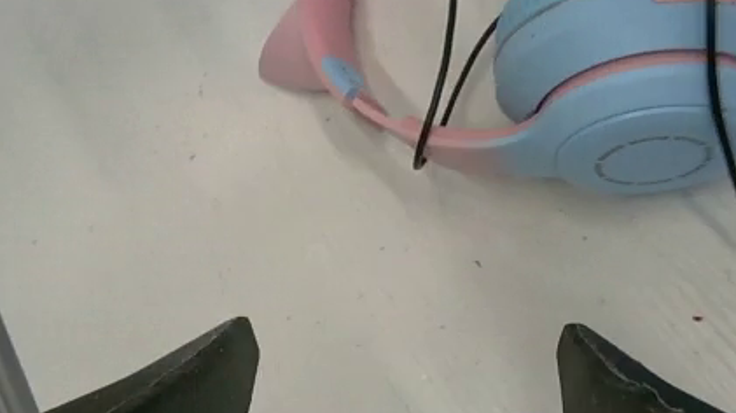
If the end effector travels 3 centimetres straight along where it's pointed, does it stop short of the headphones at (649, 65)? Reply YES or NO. YES
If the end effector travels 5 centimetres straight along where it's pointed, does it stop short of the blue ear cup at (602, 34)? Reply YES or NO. YES
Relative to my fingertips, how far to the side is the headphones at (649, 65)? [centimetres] It comes to 6.1 centimetres to the right.
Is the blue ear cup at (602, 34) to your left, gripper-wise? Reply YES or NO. NO
